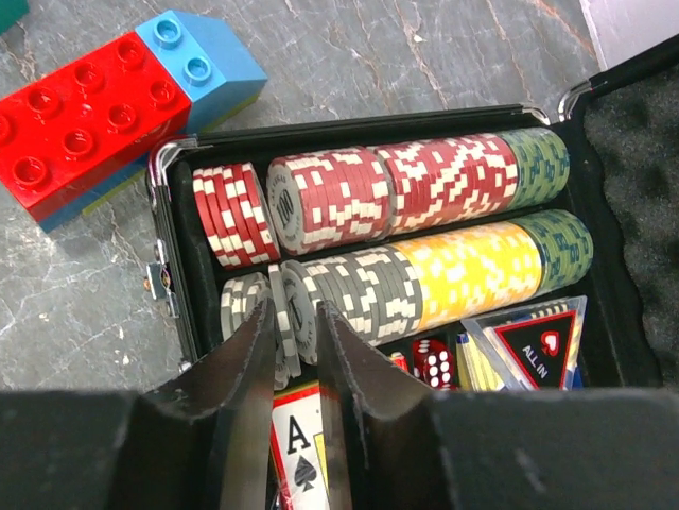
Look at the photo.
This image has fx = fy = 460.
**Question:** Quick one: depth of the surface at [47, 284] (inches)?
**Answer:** 6.6

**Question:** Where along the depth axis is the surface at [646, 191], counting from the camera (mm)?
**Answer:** 235

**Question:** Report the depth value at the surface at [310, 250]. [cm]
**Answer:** 18.0

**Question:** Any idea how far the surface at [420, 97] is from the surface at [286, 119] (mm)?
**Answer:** 84

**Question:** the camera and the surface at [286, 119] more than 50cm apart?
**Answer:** no

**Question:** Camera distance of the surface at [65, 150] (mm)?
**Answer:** 131

